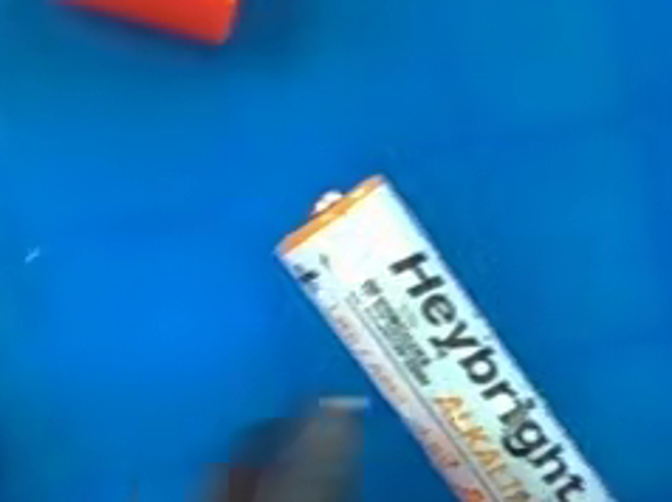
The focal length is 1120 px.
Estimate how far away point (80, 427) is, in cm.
12.8
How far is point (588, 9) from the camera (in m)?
0.142
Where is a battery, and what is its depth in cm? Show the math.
Position in the image: (368, 266)
Edges: (405, 421), (502, 348)
Size in pixels = √((502 − 405)² + (421 − 348)²) = 121 px
Actual size ≈ 1.4 cm
Depth = focal length × actual size ÷ size in pixels = 1120 × 1.4 ÷ 121 = 13.0 cm
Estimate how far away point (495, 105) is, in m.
0.140
